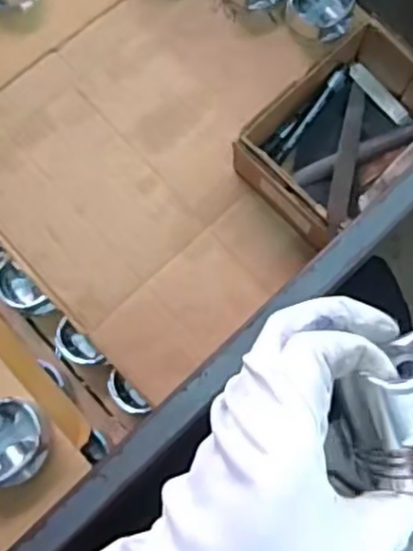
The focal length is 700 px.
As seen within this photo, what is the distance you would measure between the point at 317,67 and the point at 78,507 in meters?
0.480

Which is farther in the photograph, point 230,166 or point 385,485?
point 230,166

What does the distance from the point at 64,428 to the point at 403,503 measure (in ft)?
1.523

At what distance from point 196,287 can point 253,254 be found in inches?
2.73

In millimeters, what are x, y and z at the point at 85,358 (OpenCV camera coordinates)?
(-125, 85, 758)

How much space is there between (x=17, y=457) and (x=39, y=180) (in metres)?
0.279

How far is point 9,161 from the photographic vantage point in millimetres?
756

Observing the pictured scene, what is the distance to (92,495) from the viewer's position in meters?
0.393

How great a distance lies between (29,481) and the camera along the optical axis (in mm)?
660

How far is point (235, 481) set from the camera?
0.837ft

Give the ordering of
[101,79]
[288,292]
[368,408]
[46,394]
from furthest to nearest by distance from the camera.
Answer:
[101,79] > [46,394] > [288,292] > [368,408]

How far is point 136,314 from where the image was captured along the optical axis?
727 mm

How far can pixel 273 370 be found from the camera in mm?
266

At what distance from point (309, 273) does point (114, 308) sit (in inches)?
13.71

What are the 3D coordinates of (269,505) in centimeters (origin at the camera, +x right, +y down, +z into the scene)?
(2.2, 7.8, 24.8)

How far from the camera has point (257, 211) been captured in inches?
28.98

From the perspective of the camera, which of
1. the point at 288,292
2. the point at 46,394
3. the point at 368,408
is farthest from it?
the point at 46,394

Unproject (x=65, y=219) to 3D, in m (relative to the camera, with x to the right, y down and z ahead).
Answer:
(-0.146, -0.060, 0.742)

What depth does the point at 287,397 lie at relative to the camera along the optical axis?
256 mm

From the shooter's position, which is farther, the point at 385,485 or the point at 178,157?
the point at 178,157

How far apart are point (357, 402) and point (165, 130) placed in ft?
1.724

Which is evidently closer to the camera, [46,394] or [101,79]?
[46,394]

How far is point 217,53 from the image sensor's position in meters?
0.778
